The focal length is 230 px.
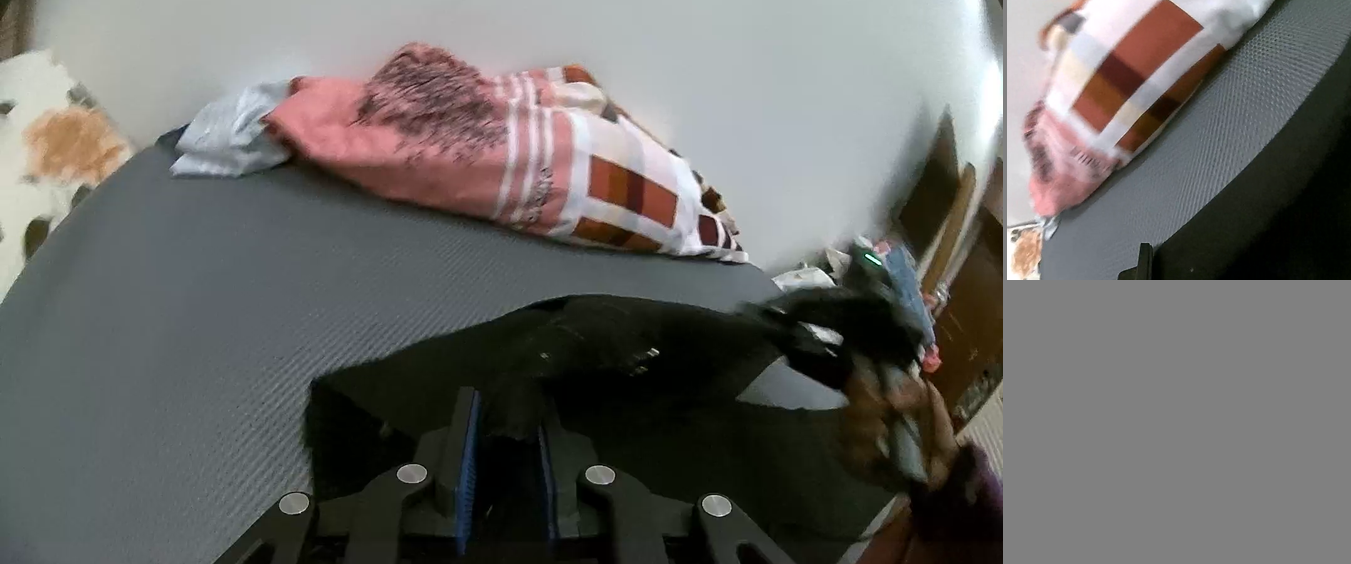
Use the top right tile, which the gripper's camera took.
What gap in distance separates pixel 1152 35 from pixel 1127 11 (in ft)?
0.132

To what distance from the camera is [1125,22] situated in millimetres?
215

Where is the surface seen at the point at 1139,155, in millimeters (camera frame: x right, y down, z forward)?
(-53, 21, 313)

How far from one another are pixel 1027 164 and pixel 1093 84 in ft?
1.565

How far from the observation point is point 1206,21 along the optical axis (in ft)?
0.669

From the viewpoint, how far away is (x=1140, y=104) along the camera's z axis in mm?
249

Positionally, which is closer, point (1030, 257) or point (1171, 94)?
point (1171, 94)

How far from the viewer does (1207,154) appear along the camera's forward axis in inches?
8.51

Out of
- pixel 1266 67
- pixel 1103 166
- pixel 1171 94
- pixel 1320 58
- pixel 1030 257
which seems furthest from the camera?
pixel 1030 257

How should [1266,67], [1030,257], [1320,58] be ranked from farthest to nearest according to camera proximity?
1. [1030,257]
2. [1266,67]
3. [1320,58]

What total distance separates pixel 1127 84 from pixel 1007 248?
32.22 inches

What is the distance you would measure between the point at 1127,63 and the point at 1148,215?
0.543 ft

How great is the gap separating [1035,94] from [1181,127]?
35.6 cm

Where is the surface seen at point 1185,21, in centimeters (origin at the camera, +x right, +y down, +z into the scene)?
(0.8, -11.5, 20.6)

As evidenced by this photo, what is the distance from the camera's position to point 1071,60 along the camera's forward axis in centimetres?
25.0

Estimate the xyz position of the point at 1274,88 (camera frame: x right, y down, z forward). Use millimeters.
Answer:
(81, -47, 186)

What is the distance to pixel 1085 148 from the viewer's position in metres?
0.291

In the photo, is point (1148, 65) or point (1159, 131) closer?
point (1148, 65)

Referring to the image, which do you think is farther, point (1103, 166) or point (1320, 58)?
point (1103, 166)

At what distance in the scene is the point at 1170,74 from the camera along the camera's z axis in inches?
9.05

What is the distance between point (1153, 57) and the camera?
8.76 inches

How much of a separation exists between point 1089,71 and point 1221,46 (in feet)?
0.469

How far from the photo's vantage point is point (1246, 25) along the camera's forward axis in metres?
0.213
